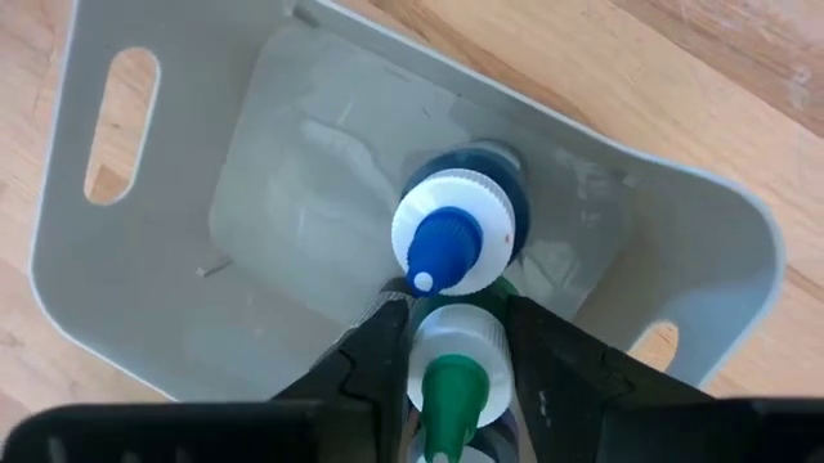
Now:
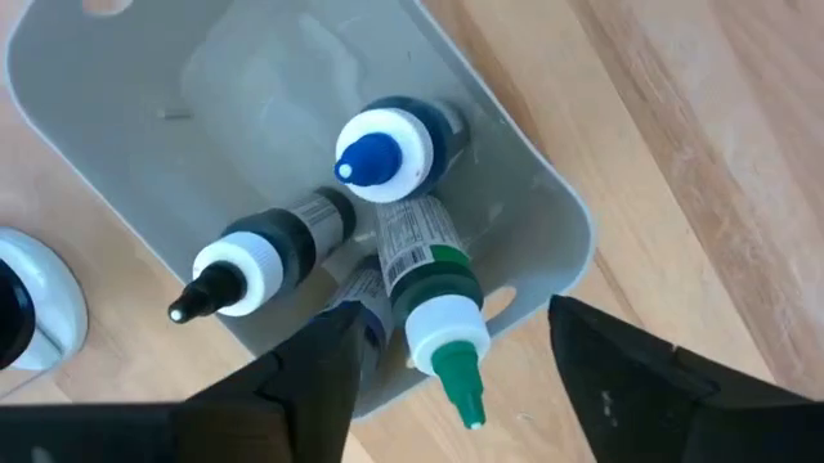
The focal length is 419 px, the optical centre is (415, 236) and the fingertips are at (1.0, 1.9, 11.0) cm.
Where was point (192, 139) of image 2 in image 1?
[240, 286]
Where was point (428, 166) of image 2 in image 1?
[513, 223]
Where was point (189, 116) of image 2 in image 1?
[230, 262]
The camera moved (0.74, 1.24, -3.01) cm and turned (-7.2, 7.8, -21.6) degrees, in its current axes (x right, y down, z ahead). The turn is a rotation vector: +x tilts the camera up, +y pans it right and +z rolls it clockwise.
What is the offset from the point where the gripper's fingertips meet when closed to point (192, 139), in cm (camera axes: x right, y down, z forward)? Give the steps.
Match in image 1: (240, 286)
Lens distortion: small
With the camera's turn undone = (240, 286) rotated by (7.2, -7.8, 21.6) degrees = (172, 152)
Shift in x = 172 - 192 = -20 px
Pixels from centre = 172 - 415 = -243 px
Depth = (focal length * move right - pixels from centre * move ahead) / shift = (419 * 0.74 - (-243) * (-3.01)) / (-20) = (310.06 - 731.43) / (-20) = -421.37 / (-20) = 21.1 cm
Right of the camera = (x - centre x) * depth / focal length = (192 - 415) * 21.1 / 419 = -11.2 cm
Down from the camera = (y - centre y) * depth / focal length = (139 - 236) * 21.1 / 419 = -4.9 cm
From the fingertips = (right, down, depth) - fingertips = (-11.2, -4.9, 21.1) - (1.0, 1.9, 11.0) = (-12.2, -6.8, 10.1) cm
If I closed now, would that point be between the fingertips? no
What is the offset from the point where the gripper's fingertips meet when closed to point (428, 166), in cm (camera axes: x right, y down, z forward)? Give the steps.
Match in image 1: (513, 223)
Lens distortion: small
With the camera's turn undone = (513, 223) rotated by (7.2, -7.8, 21.6) degrees = (464, 198)
Shift in x = 464 - 428 = 36 px
Pixels from centre = 464 - 415 = 49 px
Depth = (focal length * move right - pixels from centre * move ahead) / shift = (419 * 0.74 - 49 * (-3.01)) / 36 = (310.06 - (-147.49)) / 36 = 457.55 / 36 = 12.7 cm
Right of the camera = (x - centre x) * depth / focal length = (428 - 415) * 12.7 / 419 = 0.4 cm
Down from the camera = (y - centre y) * depth / focal length = (166 - 236) * 12.7 / 419 = -2.1 cm
From the fingertips = (right, down, depth) - fingertips = (0.4, -2.1, 12.7) - (1.0, 1.9, 11.0) = (-0.6, -4.0, 1.7) cm
If I closed now, would that point be between the fingertips? no
